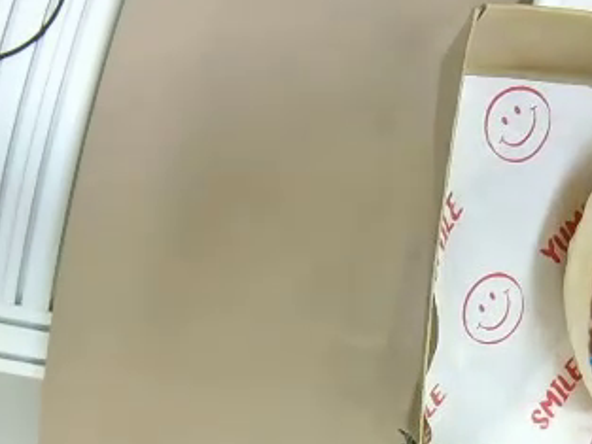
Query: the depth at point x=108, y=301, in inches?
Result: About 16.4 in
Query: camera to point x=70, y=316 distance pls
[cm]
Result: About 41.2 cm
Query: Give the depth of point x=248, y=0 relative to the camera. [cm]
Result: About 41.2 cm
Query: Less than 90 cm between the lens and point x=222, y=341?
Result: Yes
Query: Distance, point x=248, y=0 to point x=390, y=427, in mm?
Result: About 307 mm
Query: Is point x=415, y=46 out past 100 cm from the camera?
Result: No
